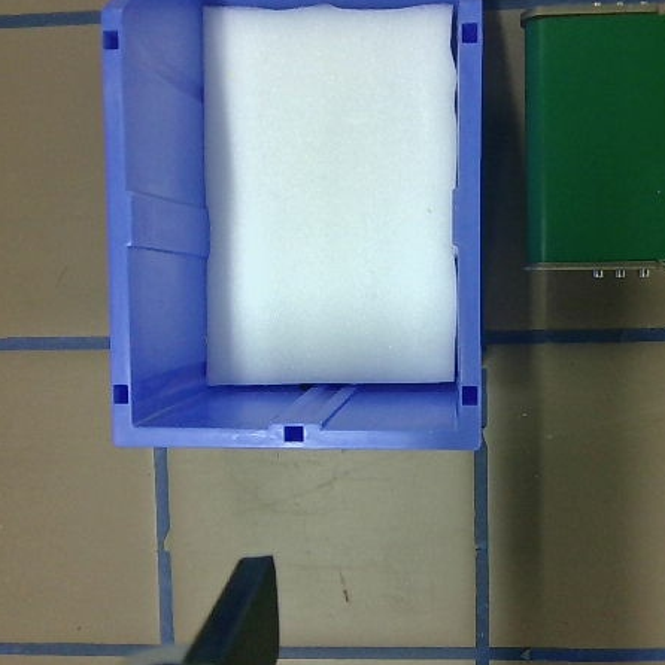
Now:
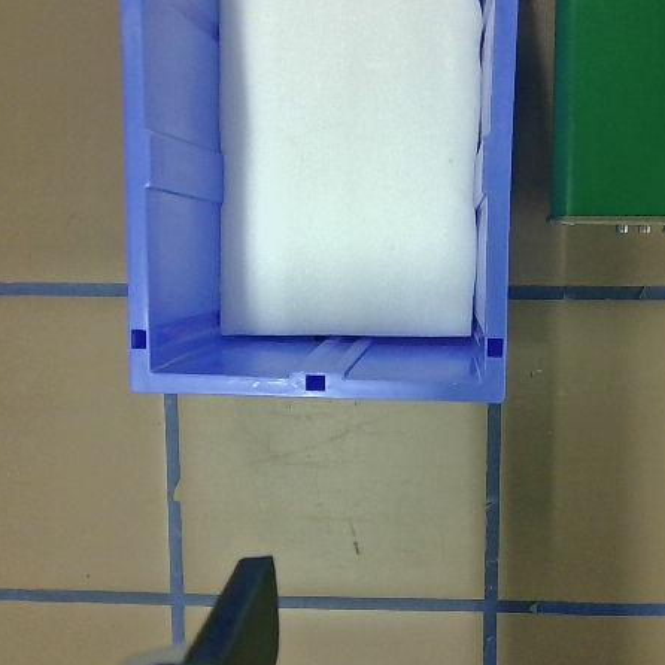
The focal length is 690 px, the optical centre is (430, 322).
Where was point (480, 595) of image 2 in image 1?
[472, 643]
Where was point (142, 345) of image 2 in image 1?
[124, 399]
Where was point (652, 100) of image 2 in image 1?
[620, 149]
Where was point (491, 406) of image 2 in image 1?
[476, 451]
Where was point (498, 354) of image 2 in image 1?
[473, 401]
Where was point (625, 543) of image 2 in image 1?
[616, 587]
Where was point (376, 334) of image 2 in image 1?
[360, 382]
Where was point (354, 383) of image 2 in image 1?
[331, 434]
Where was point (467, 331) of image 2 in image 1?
[450, 377]
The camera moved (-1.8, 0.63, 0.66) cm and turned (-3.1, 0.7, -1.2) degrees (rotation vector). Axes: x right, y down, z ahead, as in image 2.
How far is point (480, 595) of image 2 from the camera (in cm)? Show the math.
Same point in image 1: (472, 643)
Lens distortion: small
Corrected for the turn = (472, 643) rotated by (3.1, -0.7, 1.2) degrees = (456, 599)
Parallax in x = 456 − 480 = -24 px
Pixels from centre = 456 − 430 = 26 px
Depth = (focal length × move right − pixels from centre × move ahead) ÷ parallax = (690 × (-1.8) − 26 × 0.66) ÷ (-24) = (-1242 − 17.16) ÷ (-24) = -1259.16 ÷ (-24) = 52.5 cm
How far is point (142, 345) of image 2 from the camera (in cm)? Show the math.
Same point in image 1: (124, 399)
Lens distortion: small
Corrected for the turn = (124, 399) rotated by (3.1, -0.7, 1.2) degrees = (114, 355)
Parallax in x = 114 − 142 = -28 px
Pixels from centre = 114 − 430 = -316 px
Depth = (focal length × move right − pixels from centre × move ahead) ÷ parallax = (690 × (-1.8) − (-316) × 0.66) ÷ (-28) = (-1242 − (-208.56)) ÷ (-28) = -1033.44 ÷ (-28) = 36.9 cm
